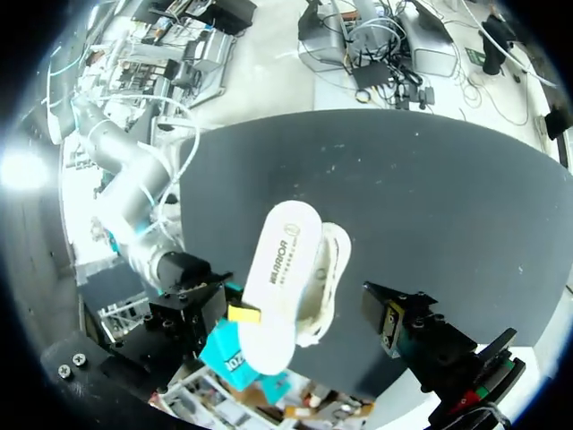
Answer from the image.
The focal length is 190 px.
proximity winner the spot at x=260, y=90 vs the spot at x=303, y=289	the spot at x=303, y=289
depth of the spot at x=221, y=120	1.451 m
the spot at x=190, y=100 distance from viewpoint	1.554 m
more remote of the spot at x=329, y=139 and the spot at x=194, y=276	the spot at x=329, y=139
